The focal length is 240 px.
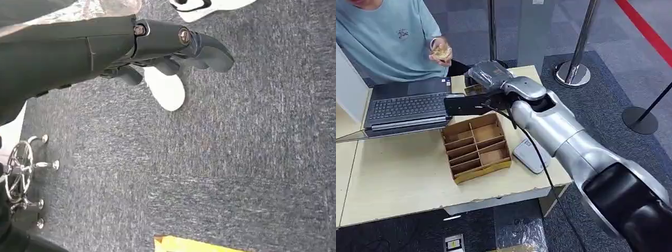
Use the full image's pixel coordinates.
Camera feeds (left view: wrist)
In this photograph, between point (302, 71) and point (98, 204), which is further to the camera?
point (98, 204)

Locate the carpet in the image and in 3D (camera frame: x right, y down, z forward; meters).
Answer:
(269, 146), at (0.241, 0.048, 0.581)

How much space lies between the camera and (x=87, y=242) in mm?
909

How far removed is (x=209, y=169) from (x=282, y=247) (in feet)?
0.783

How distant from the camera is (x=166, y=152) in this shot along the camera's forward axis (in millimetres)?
764

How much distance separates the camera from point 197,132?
708 mm

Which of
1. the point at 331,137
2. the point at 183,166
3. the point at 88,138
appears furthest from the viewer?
the point at 88,138

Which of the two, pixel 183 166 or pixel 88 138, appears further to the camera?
pixel 88 138

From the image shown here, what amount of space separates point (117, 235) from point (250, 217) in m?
0.468

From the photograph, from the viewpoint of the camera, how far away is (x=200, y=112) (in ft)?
2.345

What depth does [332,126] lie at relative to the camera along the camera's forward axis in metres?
0.513

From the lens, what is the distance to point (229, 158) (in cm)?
63.5

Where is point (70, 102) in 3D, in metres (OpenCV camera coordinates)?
(-0.489, -0.115, 1.189)

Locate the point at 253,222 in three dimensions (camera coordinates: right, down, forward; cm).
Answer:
(19.8, 22.4, 56.7)

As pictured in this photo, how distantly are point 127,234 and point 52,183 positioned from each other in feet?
1.807

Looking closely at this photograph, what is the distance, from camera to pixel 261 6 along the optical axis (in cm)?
67.0

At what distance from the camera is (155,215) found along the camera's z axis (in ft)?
2.430

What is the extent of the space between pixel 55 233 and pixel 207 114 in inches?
33.97
